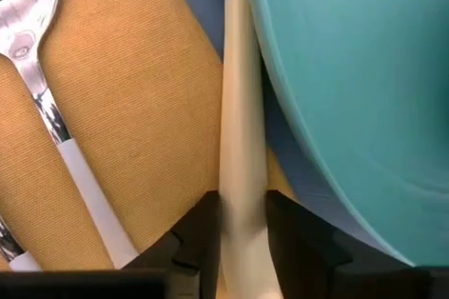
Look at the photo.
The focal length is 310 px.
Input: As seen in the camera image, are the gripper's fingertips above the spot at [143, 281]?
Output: Yes
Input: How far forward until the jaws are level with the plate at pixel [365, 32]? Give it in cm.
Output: ~2.9 cm
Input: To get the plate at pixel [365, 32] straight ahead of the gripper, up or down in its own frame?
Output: Up
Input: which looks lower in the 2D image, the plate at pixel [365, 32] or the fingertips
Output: The fingertips
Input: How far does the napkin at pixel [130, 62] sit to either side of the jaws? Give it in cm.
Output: 3.6 cm to the left
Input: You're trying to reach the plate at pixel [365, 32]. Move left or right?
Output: Right
